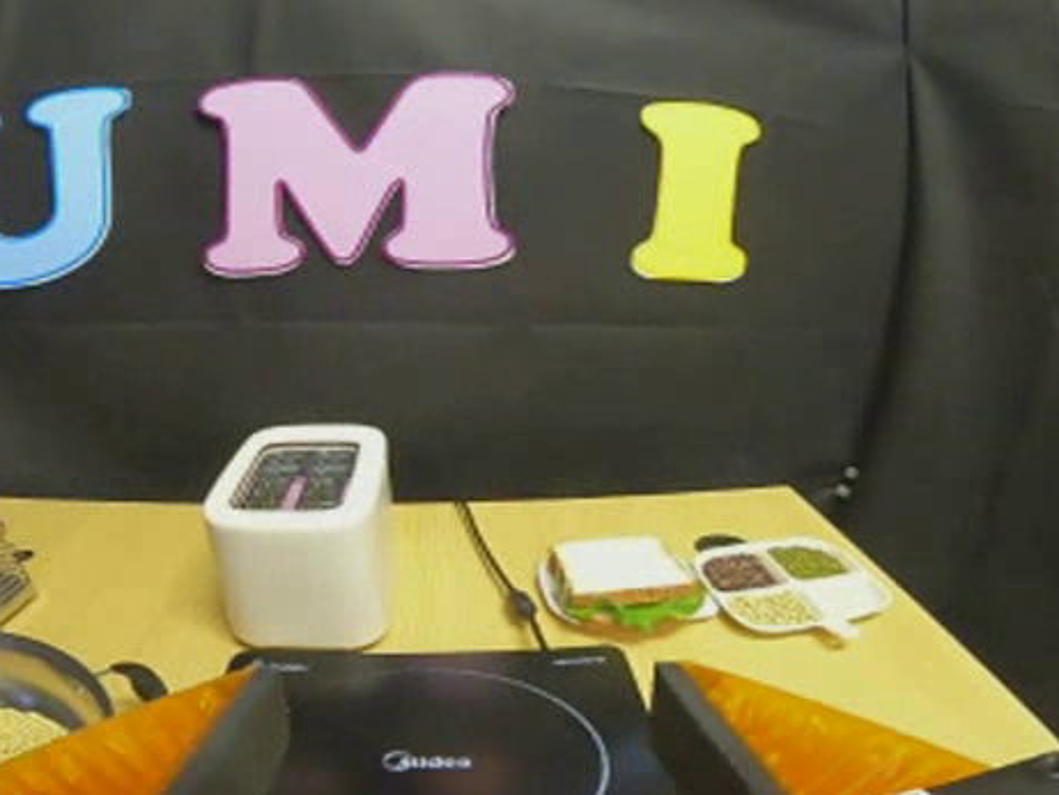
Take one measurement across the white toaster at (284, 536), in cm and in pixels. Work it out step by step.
Physical size ≈ 13.0 cm
Endpoints: (210, 536), (389, 536)
Size in pixels = 389 − 210 = 179 px
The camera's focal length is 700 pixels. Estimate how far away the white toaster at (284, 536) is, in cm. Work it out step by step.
Distance from the camera = focal length × physical size / size in pixels = 700 × 13.0 / 179 = 50.8 cm
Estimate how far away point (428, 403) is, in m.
0.869
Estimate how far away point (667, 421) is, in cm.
90.9
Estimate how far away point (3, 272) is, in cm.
73.5
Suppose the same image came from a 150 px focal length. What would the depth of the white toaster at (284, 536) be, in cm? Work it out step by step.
Distance from the camera = focal length × physical size / size in pixels = 150 × 13.0 / 179 = 10.9 cm
